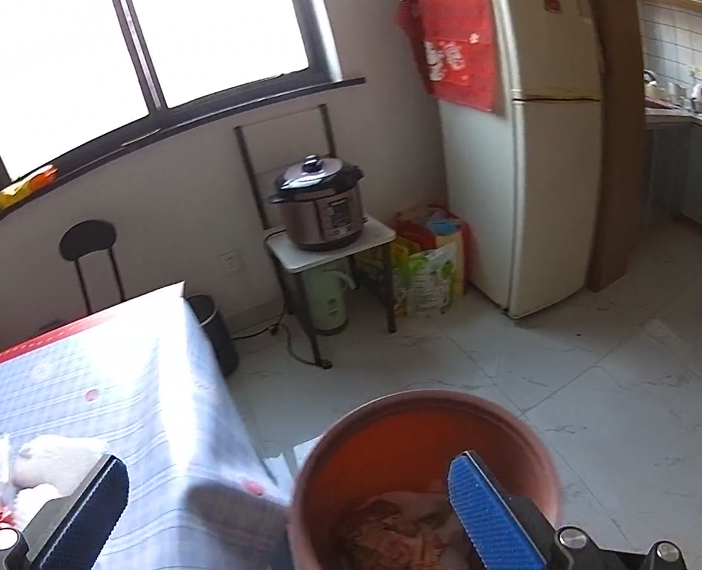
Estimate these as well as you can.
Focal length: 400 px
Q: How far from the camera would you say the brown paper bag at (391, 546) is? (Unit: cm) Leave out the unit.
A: 37.0
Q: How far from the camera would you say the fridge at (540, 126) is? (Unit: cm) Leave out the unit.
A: 112.6
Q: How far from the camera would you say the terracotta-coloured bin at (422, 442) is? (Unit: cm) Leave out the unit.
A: 42.6
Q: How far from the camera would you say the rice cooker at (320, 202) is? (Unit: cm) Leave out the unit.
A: 119.9
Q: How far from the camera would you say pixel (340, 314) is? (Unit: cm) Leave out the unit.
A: 161.2
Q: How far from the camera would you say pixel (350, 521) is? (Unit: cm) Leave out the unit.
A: 39.5
